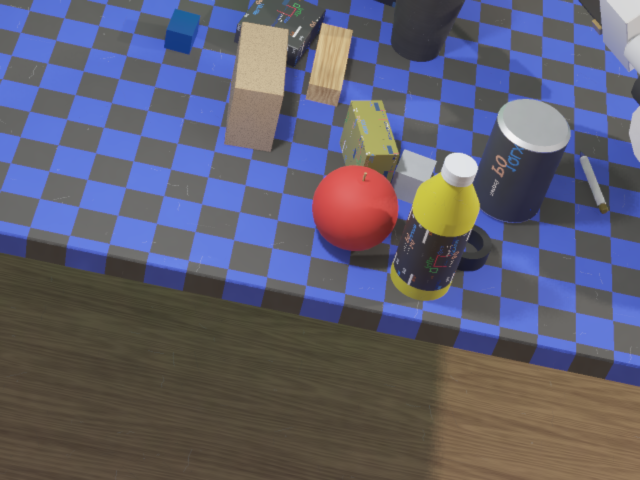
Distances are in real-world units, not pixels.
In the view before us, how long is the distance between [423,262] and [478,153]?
233mm

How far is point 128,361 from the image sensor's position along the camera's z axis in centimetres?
218.2

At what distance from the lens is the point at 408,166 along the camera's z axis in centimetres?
149.4

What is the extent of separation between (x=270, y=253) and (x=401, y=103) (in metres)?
0.28

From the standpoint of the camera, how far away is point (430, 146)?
1.57 metres

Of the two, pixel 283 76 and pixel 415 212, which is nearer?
pixel 415 212

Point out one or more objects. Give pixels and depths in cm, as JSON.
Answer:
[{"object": "cube", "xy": [411, 175], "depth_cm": 148.6}]

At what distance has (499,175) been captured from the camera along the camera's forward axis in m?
1.47

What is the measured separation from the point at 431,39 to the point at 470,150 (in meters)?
0.14

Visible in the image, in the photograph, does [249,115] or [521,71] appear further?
[521,71]

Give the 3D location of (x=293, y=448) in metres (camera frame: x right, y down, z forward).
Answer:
(-0.038, 0.298, 2.134)

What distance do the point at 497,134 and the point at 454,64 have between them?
232 mm

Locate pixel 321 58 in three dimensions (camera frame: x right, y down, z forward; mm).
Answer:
(2, -194, 1597)

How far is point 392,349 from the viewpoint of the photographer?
2.29 meters

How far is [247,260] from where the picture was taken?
1.42 meters

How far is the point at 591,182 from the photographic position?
5.151 ft

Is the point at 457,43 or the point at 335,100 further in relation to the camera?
the point at 457,43

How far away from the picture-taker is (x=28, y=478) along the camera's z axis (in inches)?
79.56
